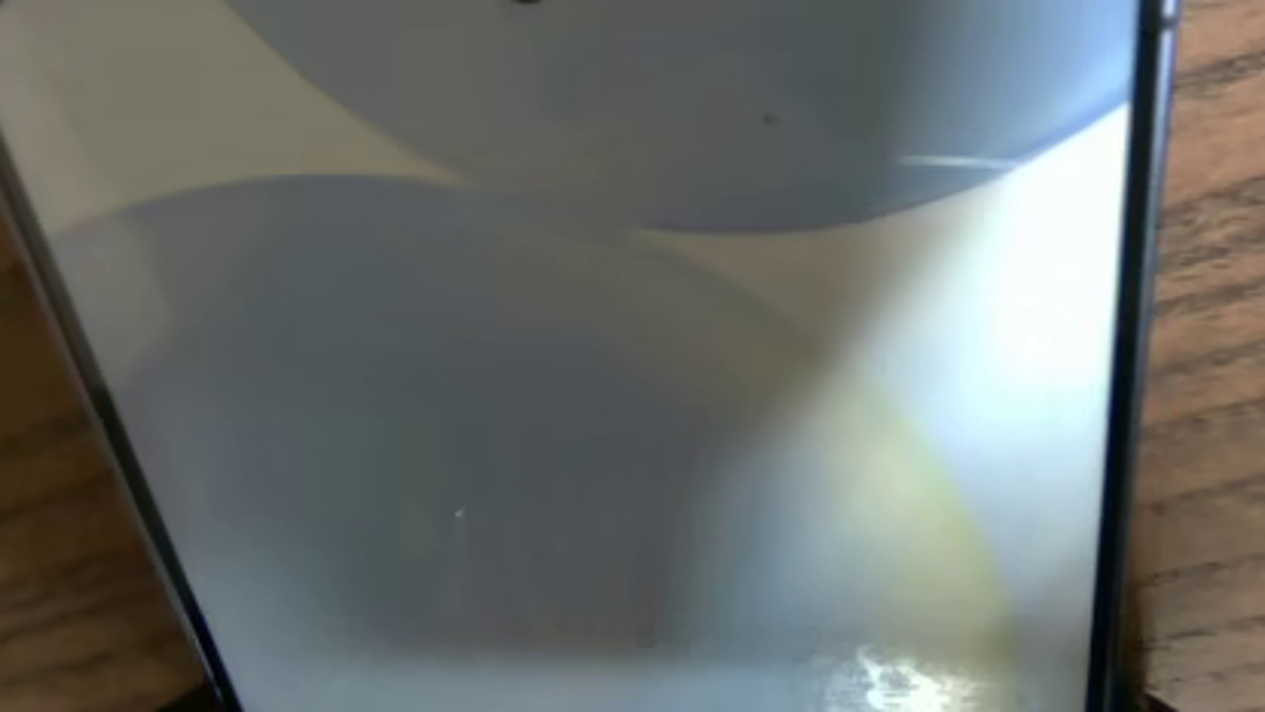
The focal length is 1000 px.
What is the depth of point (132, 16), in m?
0.063
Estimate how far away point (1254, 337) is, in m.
0.077
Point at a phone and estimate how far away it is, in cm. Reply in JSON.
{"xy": [579, 187], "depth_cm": 6.6}
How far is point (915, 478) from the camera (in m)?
0.074
